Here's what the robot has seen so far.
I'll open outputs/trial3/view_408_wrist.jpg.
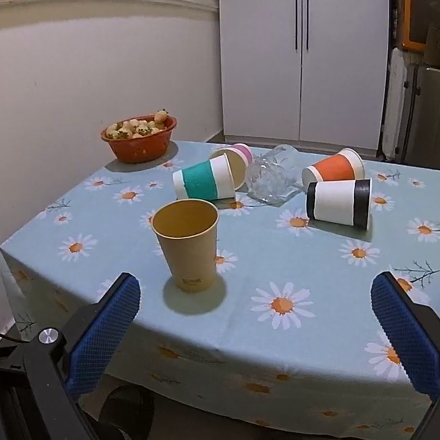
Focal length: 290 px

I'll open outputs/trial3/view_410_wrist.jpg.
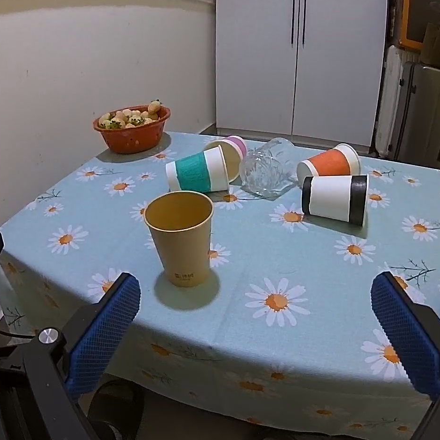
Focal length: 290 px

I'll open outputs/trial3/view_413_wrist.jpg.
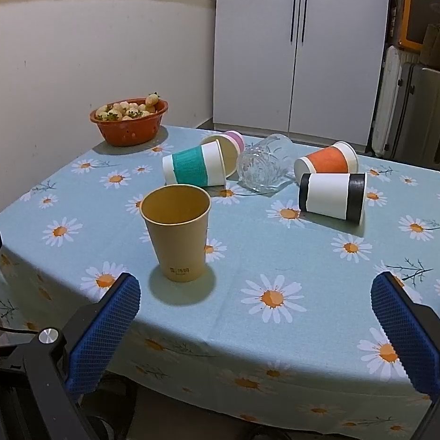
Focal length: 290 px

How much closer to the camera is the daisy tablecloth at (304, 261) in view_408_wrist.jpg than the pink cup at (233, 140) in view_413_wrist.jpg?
12.3 cm

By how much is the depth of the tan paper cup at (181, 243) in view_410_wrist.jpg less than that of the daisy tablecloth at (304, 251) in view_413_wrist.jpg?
9.1 cm

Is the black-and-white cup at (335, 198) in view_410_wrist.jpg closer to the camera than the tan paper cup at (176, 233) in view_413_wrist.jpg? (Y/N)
N

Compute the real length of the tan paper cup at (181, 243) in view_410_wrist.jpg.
10.0 cm

